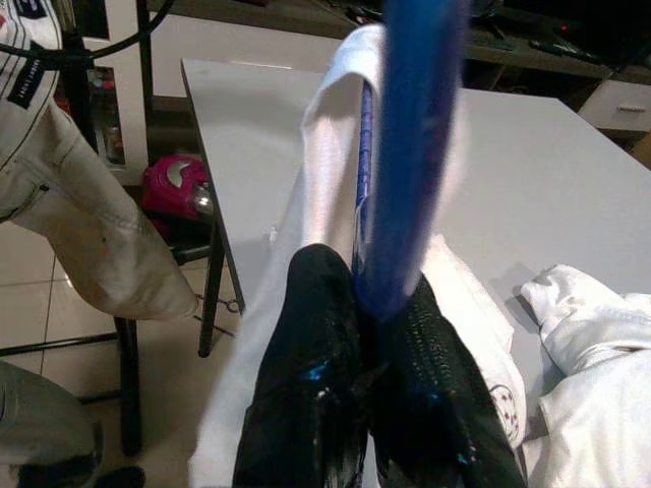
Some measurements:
| point x=329, y=337 or point x=131, y=216 in front | point x=329, y=337 |
| depth of point x=63, y=141 (inches) | 16 |
| direct distance point x=63, y=141–point x=319, y=320 (inches) | 18 |
| point x=36, y=196 camera depth (inches) | 17 |
| point x=6, y=348 camera distance (inches) | 34 |
| camera-to-point x=630, y=298 distance (inches) | 14 |
